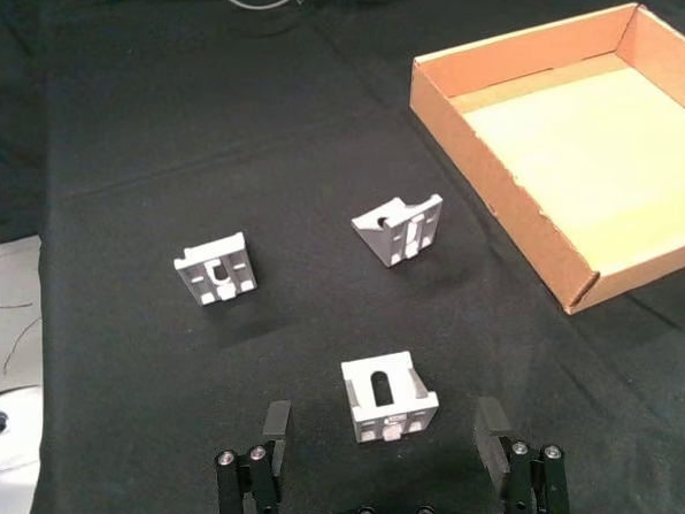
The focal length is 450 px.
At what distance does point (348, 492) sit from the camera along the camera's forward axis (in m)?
0.201

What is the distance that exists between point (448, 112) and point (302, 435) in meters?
0.218

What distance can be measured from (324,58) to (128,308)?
0.262 metres

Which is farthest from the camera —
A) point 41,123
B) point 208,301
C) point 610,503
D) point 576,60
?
point 576,60

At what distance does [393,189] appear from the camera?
0.302m

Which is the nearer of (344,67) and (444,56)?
(444,56)

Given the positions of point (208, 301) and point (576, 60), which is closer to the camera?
point (208, 301)

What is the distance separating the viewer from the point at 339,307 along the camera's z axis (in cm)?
25.3

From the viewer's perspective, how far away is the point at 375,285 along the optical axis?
0.857ft

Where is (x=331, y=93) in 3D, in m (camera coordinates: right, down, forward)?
(-0.009, -0.130, 0.361)

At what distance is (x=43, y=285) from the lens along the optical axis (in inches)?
10.76

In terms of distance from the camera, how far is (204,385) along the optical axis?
230 mm

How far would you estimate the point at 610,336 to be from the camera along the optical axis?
24.1 cm

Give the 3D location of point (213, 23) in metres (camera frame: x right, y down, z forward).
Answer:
(-0.120, -0.218, 0.423)

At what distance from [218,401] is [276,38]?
324mm

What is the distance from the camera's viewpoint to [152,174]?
315 mm

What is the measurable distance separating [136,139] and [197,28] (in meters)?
0.151

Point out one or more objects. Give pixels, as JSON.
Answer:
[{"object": "box", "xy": [487, 129]}]
